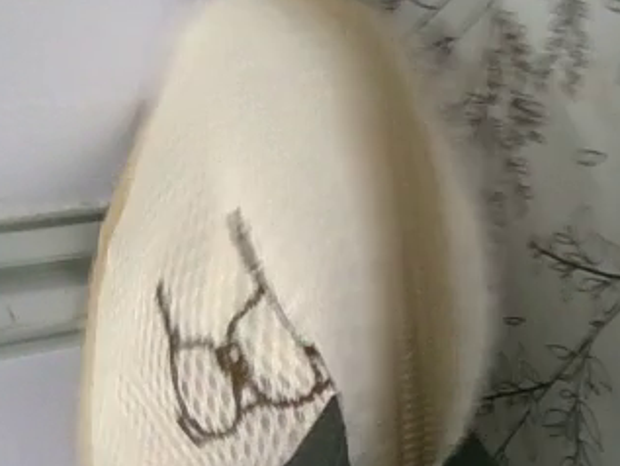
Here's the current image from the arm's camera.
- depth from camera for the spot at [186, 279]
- The spot at [186, 279] sits about 7.3 inches away.
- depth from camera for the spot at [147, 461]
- The spot at [147, 461] sits about 7.9 inches away.
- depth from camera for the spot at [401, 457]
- The spot at [401, 457] sits about 4.1 inches away.
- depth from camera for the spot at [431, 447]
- The spot at [431, 447] sits about 4.2 inches away.
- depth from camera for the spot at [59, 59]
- The spot at [59, 59] sits about 7.7 inches away.
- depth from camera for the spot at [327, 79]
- The spot at [327, 79] sits about 5.0 inches away.
